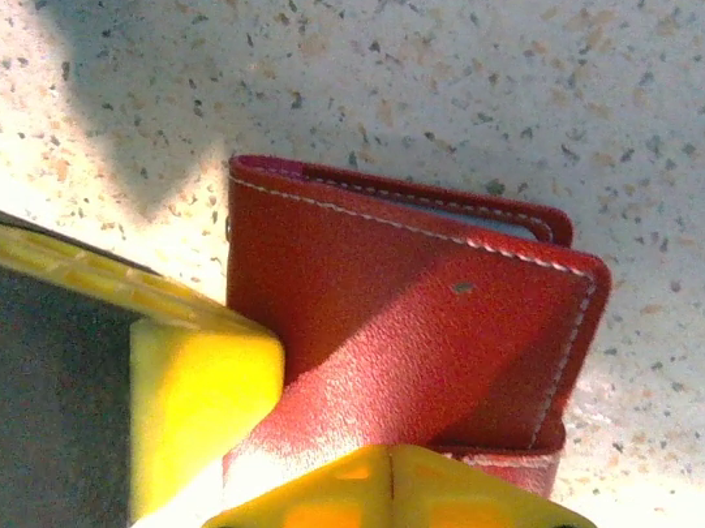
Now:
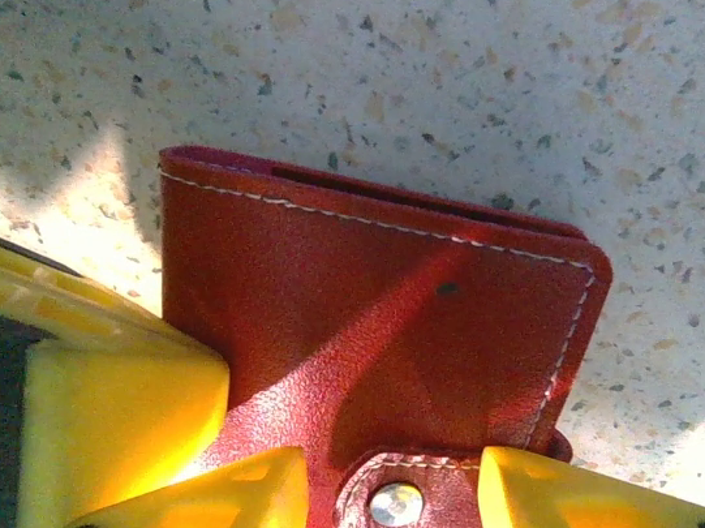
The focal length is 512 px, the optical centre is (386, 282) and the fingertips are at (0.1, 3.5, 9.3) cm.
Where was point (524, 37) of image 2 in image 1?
[503, 47]
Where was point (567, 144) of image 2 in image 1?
[547, 133]
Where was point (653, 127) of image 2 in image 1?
[620, 115]
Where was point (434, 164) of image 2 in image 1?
[436, 158]
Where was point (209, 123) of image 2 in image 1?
[253, 134]
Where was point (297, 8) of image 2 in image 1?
[319, 38]
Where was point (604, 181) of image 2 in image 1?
[581, 164]
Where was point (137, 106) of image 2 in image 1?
[198, 124]
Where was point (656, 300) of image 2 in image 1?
[639, 268]
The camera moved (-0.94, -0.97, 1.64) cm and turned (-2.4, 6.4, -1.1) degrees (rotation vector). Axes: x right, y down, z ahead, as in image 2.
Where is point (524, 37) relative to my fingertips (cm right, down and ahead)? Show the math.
In image 1: (503, 47)
Lens distortion: small
With the camera's turn undone = (503, 47) rotated by (2.4, -6.4, 1.1) degrees = (450, 27)
Shift in x = 450 - 524 = -74 px
Pixels from centre = 450 - 386 = 64 px
Depth = (focal length × move right - pixels from centre × move ahead) / shift = (512 × (-0.94) - 64 × 1.64) / (-74) = (-481.28 - 104.96) / (-74) = -586.24 / (-74) = 7.9 cm
Right of the camera = (x - centre x) × depth / focal length = (524 - 386) × 7.9 / 512 = 2.1 cm
Down from the camera = (y - centre y) × depth / focal length = (37 - 282) × 7.9 / 512 = -3.8 cm
From the fingertips = (right, down, depth) - fingertips = (2.1, -3.8, 7.9) - (0.1, 3.5, 9.3) = (2.0, -7.3, -1.4) cm
Would the fingertips close on that exact spot? no
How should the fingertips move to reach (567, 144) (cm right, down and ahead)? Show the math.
In image 1: (547, 133)
Lens distortion: small
With the camera's turn undone = (547, 133) rotated by (2.4, -6.4, 1.1) degrees = (491, 117)
Shift in x = 491 - 567 = -76 px
Pixels from centre = 491 - 386 = 105 px
Depth = (focal length × move right - pixels from centre × move ahead) / shift = (512 × (-0.94) - 105 × 1.64) / (-76) = (-481.28 - 172.2) / (-76) = -653.48 / (-76) = 8.6 cm
Right of the camera = (x - centre x) × depth / focal length = (567 - 386) × 8.6 / 512 = 3.0 cm
Down from the camera = (y - centre y) × depth / focal length = (144 - 282) × 8.6 / 512 = -2.3 cm
From the fingertips = (right, down, depth) - fingertips = (3.0, -2.3, 8.6) - (0.1, 3.5, 9.3) = (2.9, -5.8, -0.7) cm
Would the fingertips close on that exact spot? no
